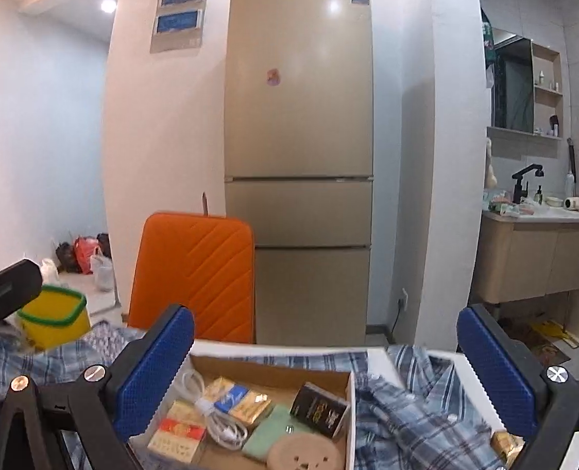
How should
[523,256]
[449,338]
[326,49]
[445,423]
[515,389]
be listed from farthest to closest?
[449,338] → [523,256] → [326,49] → [445,423] → [515,389]

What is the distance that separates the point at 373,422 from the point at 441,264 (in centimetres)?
98.9

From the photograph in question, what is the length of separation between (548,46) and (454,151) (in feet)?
4.249

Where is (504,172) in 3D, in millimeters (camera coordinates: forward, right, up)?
(1436, 1185, 334)

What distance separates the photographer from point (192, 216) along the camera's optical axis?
0.745 metres

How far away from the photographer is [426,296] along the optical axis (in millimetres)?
1212

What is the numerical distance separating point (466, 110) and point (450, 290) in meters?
0.741

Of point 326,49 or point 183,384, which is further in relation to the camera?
point 326,49

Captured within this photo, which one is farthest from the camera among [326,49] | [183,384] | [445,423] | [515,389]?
[326,49]

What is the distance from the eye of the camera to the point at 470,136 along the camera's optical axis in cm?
103.1

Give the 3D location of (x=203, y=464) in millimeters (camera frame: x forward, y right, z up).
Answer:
(276, -104, -256)

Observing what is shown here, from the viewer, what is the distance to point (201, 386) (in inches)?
15.92

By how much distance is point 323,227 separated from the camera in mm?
1086

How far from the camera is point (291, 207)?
3.525ft

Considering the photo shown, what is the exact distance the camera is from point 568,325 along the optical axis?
1349 millimetres

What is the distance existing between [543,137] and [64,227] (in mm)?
4014

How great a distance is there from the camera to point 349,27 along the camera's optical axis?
2.960 ft

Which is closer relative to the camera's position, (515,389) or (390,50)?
(515,389)

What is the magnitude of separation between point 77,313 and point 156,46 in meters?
1.562

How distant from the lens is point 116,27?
137.9 cm

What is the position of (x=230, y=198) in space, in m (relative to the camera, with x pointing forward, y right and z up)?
(1.083, -0.206, 0.124)

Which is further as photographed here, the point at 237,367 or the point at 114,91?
the point at 114,91

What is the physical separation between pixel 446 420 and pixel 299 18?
3.782ft
